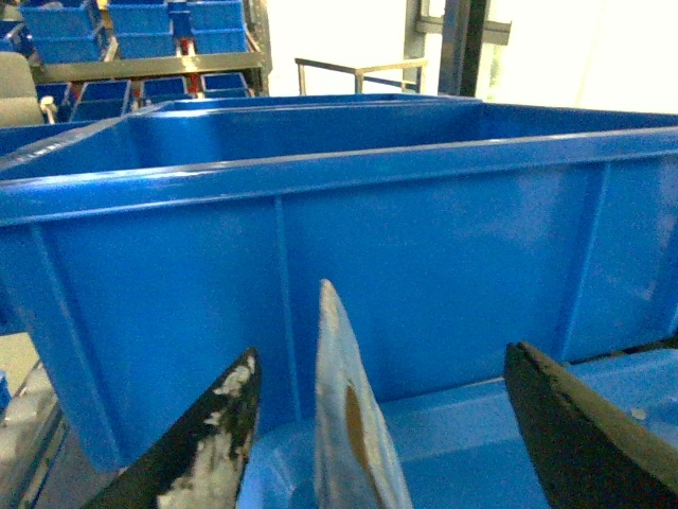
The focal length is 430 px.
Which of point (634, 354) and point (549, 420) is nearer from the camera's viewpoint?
point (549, 420)

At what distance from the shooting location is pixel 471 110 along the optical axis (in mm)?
593

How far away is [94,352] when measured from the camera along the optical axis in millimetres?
209

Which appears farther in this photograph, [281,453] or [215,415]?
[281,453]

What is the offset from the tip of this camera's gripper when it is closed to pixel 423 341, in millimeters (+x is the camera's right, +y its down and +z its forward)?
(37, 24, 163)

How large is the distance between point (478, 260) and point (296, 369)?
0.403ft

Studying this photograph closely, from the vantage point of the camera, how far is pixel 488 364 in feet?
0.939

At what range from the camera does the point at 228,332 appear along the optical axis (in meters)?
0.223

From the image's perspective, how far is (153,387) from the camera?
22.7 centimetres

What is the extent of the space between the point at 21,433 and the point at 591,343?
429mm

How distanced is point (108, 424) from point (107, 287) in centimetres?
8.1

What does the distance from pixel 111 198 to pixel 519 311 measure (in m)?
0.237

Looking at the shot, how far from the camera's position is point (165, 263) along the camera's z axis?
0.199 meters

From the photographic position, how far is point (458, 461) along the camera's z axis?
258mm

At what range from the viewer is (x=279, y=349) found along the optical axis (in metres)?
0.235

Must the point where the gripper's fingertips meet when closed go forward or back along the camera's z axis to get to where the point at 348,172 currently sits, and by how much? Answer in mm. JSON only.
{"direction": "forward", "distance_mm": 98}

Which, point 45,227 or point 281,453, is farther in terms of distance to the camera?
point 281,453

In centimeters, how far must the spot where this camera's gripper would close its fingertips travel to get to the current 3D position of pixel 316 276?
12.6

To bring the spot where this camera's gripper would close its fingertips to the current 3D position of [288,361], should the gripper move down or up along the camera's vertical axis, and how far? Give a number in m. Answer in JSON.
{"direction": "down", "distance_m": 0.031}

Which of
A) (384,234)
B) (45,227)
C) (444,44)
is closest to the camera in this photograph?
(45,227)

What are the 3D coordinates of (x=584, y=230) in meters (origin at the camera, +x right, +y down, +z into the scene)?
(0.144, -0.022, 0.259)

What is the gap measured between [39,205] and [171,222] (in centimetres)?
4.9

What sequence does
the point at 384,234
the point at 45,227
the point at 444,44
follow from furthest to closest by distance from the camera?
1. the point at 444,44
2. the point at 384,234
3. the point at 45,227

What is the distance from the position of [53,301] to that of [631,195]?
322 mm

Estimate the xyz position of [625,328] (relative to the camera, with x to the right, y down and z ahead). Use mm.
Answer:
(204, 46, 312)

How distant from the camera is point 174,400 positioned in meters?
0.234

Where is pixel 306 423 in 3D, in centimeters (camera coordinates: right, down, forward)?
(-2.5, 9.5, 25.7)
